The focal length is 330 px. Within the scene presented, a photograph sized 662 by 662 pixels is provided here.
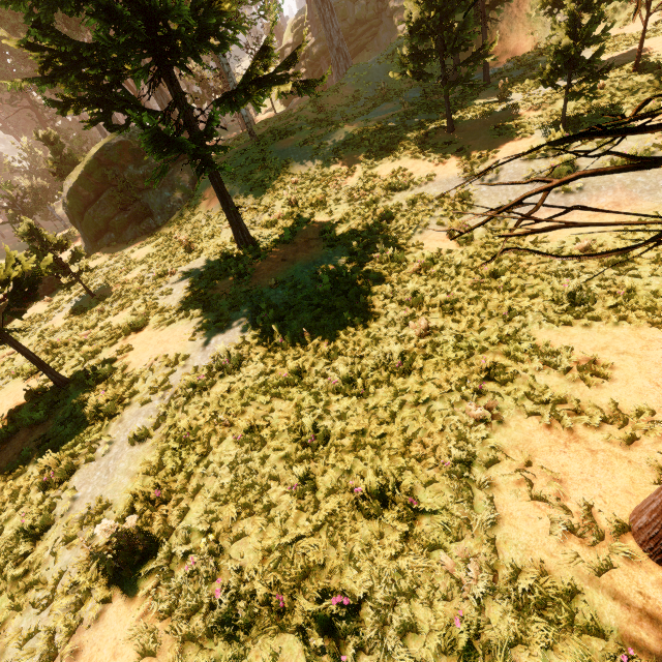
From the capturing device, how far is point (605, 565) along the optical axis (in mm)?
3496

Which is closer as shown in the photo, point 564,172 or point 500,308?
point 500,308

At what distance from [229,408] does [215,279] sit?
638cm

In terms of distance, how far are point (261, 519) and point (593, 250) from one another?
30.1 feet

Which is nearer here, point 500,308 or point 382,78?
point 500,308

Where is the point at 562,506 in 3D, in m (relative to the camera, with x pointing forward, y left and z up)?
(4.04, -2.82, -2.14)

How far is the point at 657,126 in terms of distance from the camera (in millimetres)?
1553

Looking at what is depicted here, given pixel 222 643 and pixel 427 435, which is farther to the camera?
pixel 427 435

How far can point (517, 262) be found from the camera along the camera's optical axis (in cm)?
841

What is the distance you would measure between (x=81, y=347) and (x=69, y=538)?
6993 millimetres

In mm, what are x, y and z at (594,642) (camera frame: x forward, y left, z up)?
(3064, -2437, -2887)

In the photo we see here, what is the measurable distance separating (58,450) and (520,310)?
1015 centimetres

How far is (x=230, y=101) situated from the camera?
958 centimetres

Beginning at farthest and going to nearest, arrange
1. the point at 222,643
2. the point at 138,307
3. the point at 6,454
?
the point at 138,307 → the point at 6,454 → the point at 222,643

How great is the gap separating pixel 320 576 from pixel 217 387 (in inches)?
168

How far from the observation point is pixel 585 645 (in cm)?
301

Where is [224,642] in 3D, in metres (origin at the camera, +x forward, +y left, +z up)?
(3.61, 1.16, -3.40)

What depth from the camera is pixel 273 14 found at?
8539 mm

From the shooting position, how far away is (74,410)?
25.3 ft

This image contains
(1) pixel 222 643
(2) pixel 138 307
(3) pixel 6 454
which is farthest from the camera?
(2) pixel 138 307

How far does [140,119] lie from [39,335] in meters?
10.2

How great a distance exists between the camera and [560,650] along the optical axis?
303 cm

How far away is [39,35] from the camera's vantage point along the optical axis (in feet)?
25.8
